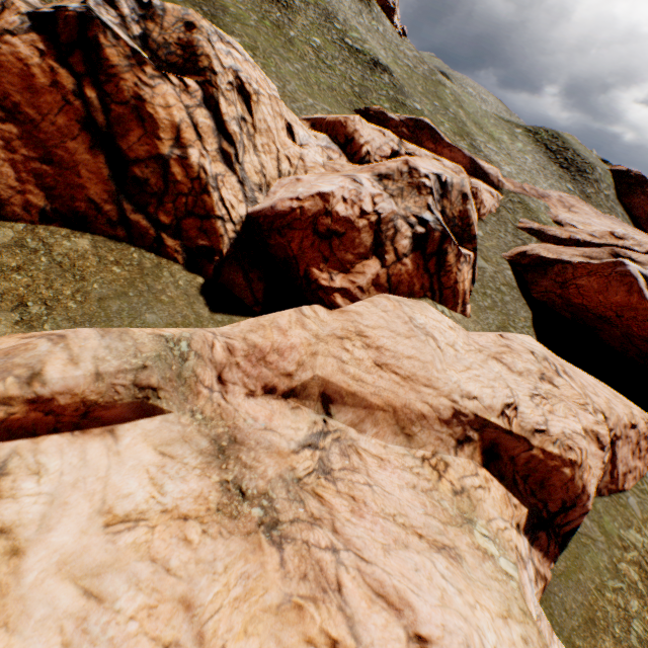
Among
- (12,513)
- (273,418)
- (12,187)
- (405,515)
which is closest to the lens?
(12,513)

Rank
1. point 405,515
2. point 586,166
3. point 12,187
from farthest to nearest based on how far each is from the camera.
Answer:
point 586,166 → point 12,187 → point 405,515

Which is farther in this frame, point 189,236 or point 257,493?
point 189,236

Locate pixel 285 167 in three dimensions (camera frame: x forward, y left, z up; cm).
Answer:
(1931, 232, 932)

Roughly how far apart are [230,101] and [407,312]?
1345cm

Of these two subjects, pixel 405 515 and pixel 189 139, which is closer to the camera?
pixel 405 515

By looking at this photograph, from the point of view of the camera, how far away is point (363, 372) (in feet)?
42.1

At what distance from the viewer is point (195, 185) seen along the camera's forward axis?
14.4 m

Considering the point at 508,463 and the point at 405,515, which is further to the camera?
the point at 508,463

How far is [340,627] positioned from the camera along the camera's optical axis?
239 inches

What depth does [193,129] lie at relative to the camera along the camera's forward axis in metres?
14.6

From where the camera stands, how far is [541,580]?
1146 cm

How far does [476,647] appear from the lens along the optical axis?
592 centimetres

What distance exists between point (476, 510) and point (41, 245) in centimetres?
1833

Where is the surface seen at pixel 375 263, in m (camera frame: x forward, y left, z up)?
(16.22, -2.56, 3.02)

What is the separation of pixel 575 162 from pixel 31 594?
72103 mm

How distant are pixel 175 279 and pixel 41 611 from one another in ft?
35.3

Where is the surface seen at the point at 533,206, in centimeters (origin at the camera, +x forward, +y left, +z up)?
(3666, -2365, 1335)

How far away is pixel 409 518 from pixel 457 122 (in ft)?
169

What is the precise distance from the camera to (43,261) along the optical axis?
1209 centimetres

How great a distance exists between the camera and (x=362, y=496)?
30.2ft

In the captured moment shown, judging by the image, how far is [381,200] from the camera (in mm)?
17188

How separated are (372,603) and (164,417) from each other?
7597 mm
